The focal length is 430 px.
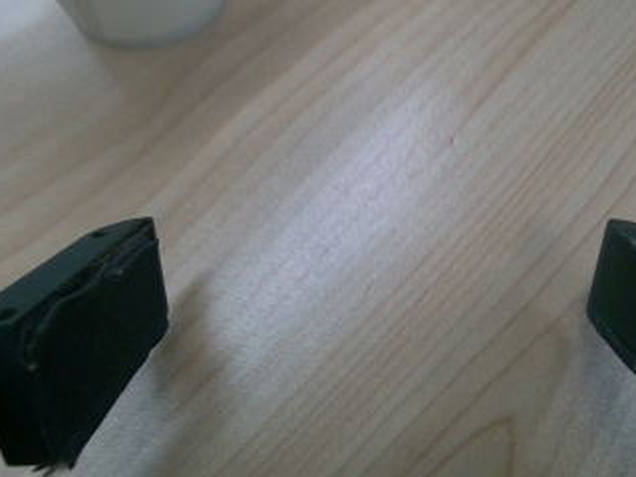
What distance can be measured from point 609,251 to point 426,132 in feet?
0.192

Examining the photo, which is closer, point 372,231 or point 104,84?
point 372,231

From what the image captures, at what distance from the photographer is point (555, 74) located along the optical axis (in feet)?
0.421

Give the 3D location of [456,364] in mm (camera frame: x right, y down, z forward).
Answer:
(31, 28, 95)

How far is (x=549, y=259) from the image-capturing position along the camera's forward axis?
0.340 ft

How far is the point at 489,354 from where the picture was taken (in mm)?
95

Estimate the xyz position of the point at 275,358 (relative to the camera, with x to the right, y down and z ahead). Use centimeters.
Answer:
(-0.9, 2.7, 9.8)

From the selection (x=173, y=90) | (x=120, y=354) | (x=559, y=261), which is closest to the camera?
(x=120, y=354)

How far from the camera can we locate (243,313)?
0.102 m

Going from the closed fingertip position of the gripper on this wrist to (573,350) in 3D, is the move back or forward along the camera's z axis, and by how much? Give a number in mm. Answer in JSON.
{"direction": "back", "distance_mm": 17}

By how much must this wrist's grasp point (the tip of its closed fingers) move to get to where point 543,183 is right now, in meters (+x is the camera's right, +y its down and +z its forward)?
(0.043, -0.021, 0.001)

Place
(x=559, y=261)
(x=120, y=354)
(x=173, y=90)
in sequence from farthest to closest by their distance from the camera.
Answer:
(x=173, y=90)
(x=559, y=261)
(x=120, y=354)

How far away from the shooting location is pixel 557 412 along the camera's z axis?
0.089 m

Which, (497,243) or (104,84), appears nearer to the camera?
(497,243)

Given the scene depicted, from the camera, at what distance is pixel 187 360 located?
0.098 meters

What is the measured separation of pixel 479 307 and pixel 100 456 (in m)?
0.089

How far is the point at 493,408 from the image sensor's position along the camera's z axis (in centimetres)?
9.0

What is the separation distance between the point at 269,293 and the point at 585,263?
7.9 centimetres

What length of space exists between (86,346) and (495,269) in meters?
0.087

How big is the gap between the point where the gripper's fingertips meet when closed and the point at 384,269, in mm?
7

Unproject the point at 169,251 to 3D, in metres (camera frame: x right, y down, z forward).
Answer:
(-0.037, 0.003, 0.110)

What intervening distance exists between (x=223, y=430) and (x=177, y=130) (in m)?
0.081

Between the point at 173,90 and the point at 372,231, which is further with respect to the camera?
the point at 173,90

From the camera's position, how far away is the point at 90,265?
7.0 centimetres

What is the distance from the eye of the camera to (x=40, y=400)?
0.194 feet

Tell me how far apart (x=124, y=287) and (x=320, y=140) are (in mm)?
67

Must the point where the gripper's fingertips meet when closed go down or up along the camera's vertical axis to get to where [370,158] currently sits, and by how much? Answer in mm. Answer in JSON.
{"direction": "up", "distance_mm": 29}
